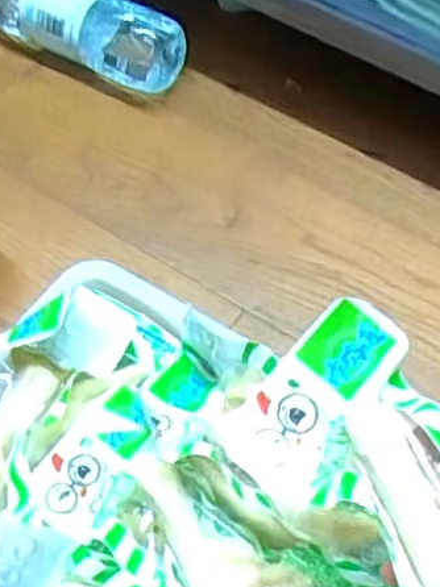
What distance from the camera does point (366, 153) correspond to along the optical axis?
64.5 cm

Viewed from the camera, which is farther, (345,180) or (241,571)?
(345,180)

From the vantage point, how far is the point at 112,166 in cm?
65.3

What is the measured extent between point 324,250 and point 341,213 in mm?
39

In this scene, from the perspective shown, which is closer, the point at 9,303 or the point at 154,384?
the point at 154,384

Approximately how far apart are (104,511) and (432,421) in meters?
0.21

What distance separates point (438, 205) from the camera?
1.998ft

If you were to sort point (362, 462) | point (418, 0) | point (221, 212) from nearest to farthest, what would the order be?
point (362, 462) < point (418, 0) < point (221, 212)

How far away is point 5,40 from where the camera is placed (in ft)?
2.45

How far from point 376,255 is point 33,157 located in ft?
0.96

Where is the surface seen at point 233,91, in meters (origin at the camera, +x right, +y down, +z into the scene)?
(0.013, -0.177, 0.698)

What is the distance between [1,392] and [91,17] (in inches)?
14.85

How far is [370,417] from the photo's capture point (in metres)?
0.32

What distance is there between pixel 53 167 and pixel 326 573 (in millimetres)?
399

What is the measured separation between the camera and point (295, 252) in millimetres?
592

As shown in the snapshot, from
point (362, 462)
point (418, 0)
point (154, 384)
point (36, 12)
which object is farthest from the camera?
point (36, 12)

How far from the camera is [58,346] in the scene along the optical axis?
1.573 ft

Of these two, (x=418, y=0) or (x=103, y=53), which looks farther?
(x=103, y=53)

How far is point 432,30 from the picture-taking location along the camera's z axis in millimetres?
552

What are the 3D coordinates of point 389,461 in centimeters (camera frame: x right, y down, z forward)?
(6.7, 6.7, 30.9)

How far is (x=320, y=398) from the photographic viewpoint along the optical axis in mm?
339

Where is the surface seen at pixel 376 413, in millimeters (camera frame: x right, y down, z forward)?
(65, 50, 323)

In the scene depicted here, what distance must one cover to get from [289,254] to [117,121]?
0.20m
